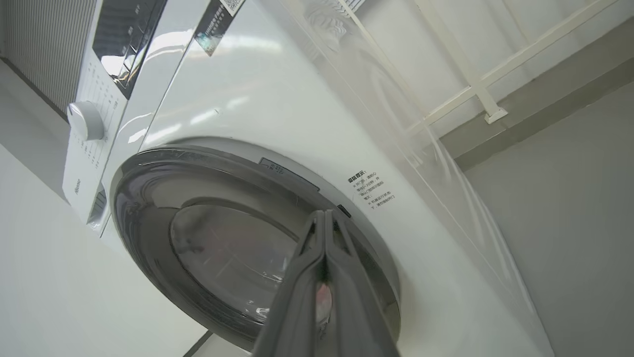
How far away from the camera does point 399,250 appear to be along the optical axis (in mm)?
287

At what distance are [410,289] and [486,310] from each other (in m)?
0.10

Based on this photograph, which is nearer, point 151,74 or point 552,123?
point 151,74

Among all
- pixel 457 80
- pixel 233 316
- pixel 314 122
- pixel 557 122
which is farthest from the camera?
pixel 457 80

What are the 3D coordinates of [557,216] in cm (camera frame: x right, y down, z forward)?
(58.6, 9.5, 55.3)

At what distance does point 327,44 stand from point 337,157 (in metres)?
0.14

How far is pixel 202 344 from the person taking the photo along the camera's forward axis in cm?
158.7

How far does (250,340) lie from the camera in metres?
0.47

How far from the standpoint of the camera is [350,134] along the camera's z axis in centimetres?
23.3

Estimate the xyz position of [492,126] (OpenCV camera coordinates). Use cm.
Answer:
(68.0, -19.1, 89.9)

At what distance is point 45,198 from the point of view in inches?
52.15

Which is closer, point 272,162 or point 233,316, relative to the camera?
point 272,162

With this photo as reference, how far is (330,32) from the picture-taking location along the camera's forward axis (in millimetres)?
329

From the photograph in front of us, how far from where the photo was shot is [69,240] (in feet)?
4.49

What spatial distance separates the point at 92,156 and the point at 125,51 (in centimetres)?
21.4

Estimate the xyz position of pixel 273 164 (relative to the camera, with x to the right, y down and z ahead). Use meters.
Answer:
(-0.043, -0.013, 0.254)

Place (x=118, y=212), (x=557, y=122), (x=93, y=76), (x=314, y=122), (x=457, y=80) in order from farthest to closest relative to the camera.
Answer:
(x=457, y=80) → (x=557, y=122) → (x=118, y=212) → (x=93, y=76) → (x=314, y=122)

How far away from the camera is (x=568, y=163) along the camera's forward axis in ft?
2.07

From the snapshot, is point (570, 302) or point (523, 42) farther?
point (523, 42)

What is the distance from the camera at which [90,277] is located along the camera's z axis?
1.41 metres

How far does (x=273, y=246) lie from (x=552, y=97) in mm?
1057

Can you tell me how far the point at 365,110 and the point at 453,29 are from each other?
912mm

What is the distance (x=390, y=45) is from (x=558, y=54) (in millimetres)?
649
